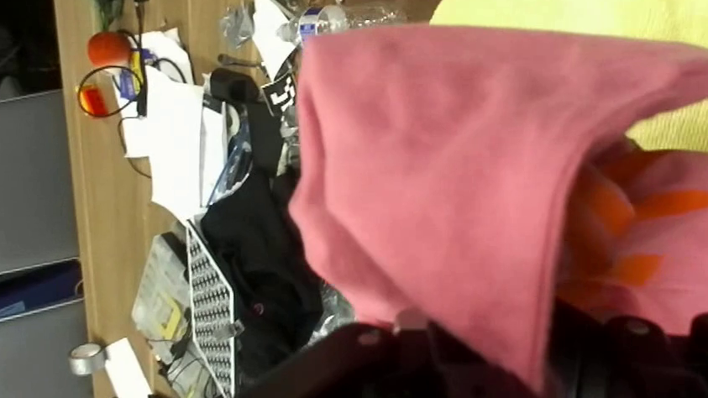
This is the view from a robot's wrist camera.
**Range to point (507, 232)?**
The distance between the lens and point (507, 232) is 0.127 m.

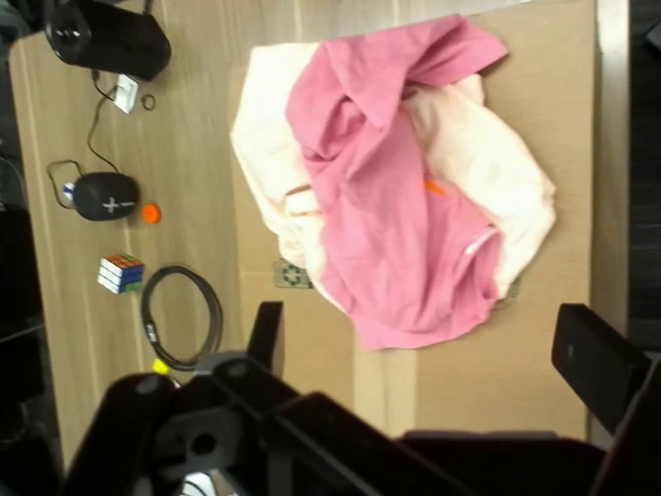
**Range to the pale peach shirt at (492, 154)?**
The distance between the lens and the pale peach shirt at (492, 154) is 0.406 m.

